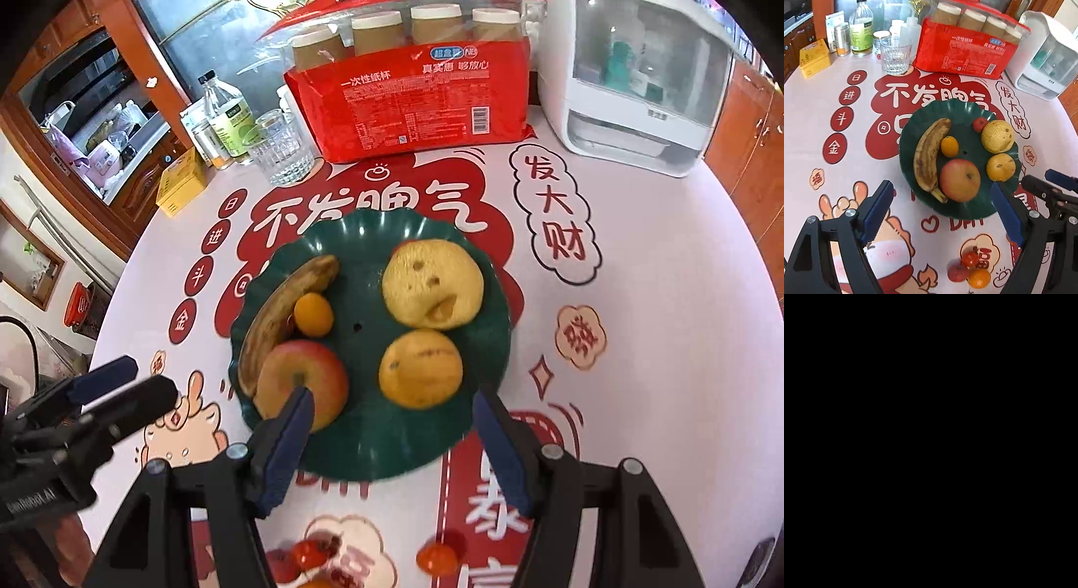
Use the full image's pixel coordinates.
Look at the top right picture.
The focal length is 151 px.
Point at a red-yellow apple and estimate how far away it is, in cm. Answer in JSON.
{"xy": [960, 180], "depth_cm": 20.0}
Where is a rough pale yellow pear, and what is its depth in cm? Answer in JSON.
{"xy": [997, 136], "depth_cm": 24.7}
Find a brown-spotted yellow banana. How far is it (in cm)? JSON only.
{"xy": [928, 154], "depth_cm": 22.8}
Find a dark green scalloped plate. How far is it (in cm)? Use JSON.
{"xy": [961, 110], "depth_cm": 31.3}
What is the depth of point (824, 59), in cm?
29.0
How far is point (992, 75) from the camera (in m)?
0.423
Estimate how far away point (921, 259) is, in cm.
18.3
